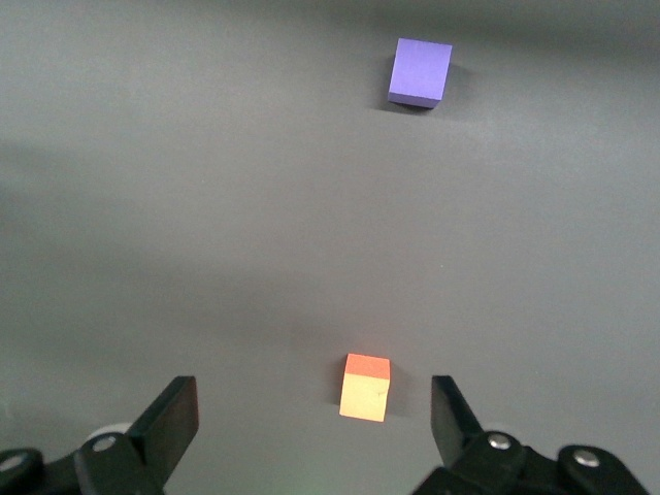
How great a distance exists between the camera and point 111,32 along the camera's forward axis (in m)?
0.539

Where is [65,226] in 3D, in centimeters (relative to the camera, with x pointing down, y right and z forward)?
(-3.4, -40.1, 59.3)

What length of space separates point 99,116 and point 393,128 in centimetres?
41.2

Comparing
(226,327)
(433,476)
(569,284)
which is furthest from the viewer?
(226,327)

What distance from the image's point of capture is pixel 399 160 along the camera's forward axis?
523mm

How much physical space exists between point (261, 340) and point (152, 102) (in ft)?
1.212

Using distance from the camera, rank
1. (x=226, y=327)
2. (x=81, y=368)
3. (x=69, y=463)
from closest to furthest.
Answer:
(x=69, y=463)
(x=226, y=327)
(x=81, y=368)

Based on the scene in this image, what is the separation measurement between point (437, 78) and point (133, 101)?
40.9 cm

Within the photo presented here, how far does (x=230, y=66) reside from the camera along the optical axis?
0.528 metres

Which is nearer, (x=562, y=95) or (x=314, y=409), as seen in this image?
(x=562, y=95)

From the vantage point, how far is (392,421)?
0.584 meters

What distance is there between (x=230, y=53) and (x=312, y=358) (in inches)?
17.18

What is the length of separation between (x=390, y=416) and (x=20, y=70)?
2.385ft

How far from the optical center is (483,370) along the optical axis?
0.556 m

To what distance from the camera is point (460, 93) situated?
0.501 metres

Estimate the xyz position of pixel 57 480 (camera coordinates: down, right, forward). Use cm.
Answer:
(5.9, -7.0, 10.1)

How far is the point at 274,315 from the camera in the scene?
1.896 ft

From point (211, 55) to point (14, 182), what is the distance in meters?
0.357

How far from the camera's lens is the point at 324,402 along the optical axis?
0.592m

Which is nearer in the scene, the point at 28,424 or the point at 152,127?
the point at 152,127

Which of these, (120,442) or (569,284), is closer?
(120,442)

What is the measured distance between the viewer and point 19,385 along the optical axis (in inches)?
25.49

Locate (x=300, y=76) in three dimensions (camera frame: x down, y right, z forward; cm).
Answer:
(-22.5, -4.2, 52.0)
